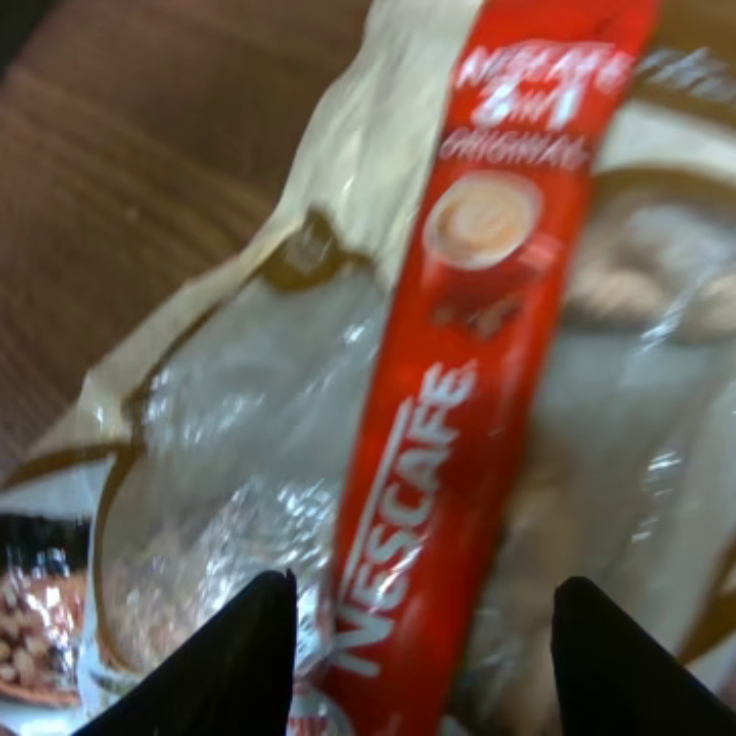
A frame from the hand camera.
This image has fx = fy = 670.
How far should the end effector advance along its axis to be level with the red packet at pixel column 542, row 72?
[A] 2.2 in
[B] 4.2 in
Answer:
A
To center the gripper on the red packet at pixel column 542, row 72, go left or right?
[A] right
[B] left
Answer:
A
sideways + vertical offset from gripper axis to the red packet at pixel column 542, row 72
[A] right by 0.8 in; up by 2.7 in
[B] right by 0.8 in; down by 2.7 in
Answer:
A
